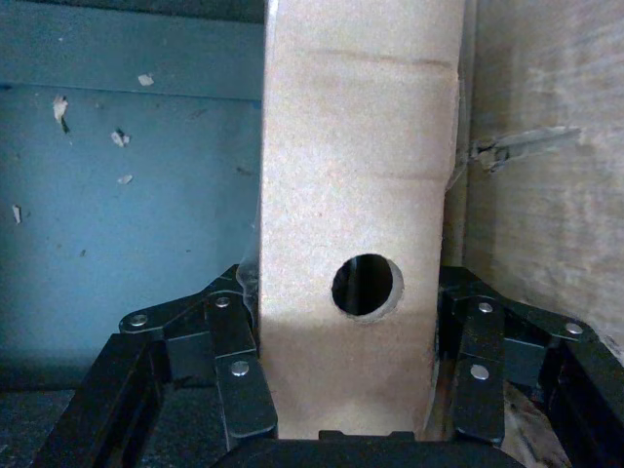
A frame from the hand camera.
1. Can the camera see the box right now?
Yes
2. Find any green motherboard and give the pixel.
Not in frame
